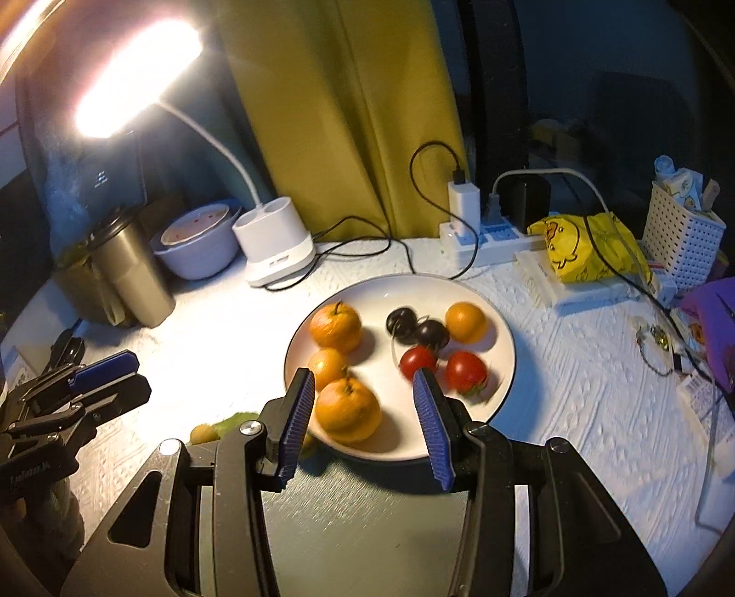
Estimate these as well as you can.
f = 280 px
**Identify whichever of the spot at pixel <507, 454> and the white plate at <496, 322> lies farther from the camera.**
The white plate at <496, 322> is deeper.

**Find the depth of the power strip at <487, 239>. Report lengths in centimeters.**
30.1 cm from the camera.

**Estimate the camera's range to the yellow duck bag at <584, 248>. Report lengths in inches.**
Its depth is about 8.1 in.

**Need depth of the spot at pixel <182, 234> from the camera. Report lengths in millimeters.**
The depth is 370 mm.

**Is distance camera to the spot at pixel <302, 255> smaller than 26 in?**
yes

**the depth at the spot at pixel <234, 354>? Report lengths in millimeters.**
Around 268 mm.

